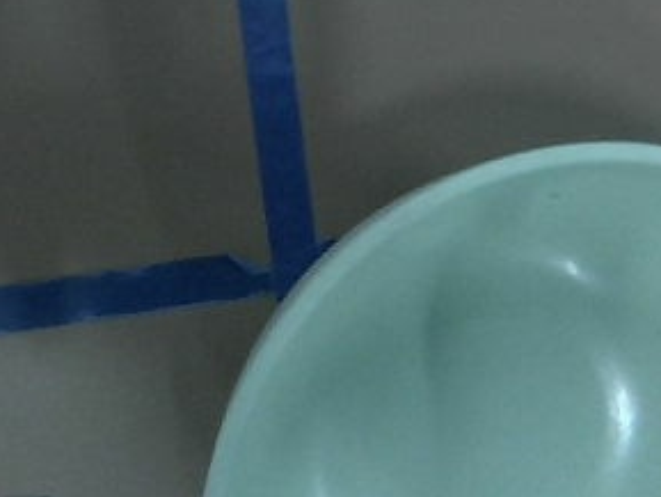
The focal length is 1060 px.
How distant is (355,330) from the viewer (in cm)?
21.6

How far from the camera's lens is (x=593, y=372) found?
9.19 inches

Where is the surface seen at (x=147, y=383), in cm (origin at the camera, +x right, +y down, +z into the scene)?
(-3.8, 2.8, 22.1)

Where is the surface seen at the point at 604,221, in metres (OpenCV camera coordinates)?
(0.054, -0.006, 0.210)

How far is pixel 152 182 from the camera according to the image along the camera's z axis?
0.702ft

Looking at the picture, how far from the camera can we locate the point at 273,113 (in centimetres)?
21.6

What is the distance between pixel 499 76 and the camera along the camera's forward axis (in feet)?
0.740

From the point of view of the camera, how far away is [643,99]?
23.3 centimetres

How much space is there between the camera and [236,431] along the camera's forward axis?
173 millimetres

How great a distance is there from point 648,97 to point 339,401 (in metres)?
0.094

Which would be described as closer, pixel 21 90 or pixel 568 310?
pixel 21 90

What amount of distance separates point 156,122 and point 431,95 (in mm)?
58

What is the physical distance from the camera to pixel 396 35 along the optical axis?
21.9 cm

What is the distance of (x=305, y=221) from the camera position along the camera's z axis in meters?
0.222

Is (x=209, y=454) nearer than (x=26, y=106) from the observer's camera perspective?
No

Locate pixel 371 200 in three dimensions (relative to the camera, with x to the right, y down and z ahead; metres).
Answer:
(0.009, -0.010, 0.225)

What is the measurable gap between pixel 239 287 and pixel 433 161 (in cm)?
4.9

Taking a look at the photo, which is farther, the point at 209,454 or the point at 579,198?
the point at 209,454

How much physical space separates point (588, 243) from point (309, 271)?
0.057 meters

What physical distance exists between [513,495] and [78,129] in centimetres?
11.9

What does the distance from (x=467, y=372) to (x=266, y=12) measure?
85 millimetres
